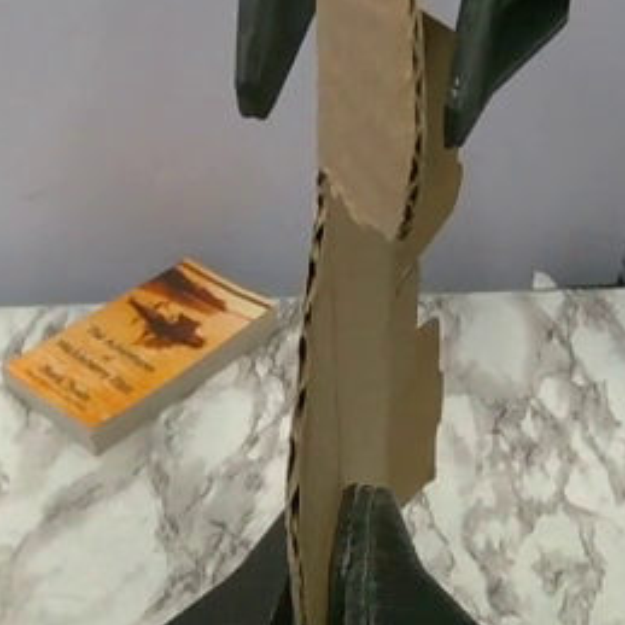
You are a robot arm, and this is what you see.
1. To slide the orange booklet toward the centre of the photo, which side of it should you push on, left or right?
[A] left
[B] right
A
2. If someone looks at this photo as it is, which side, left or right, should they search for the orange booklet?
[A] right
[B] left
B
